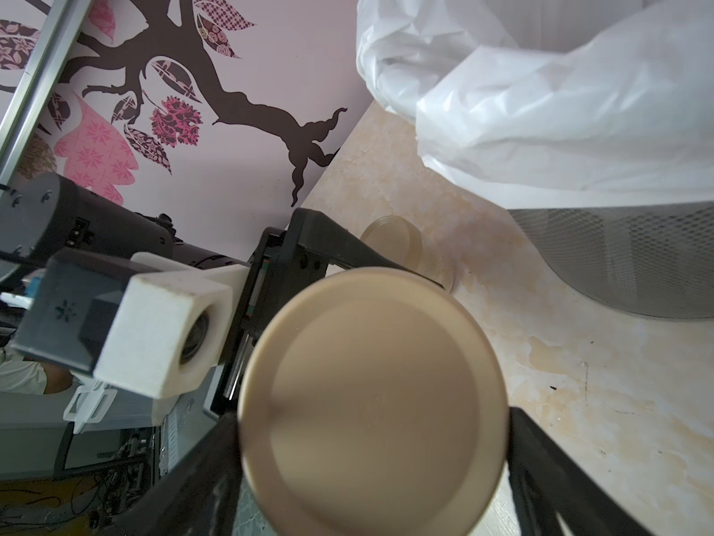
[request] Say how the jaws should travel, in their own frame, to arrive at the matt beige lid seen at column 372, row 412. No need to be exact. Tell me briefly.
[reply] About 0 cm to the left, 1 cm up and 0 cm back.
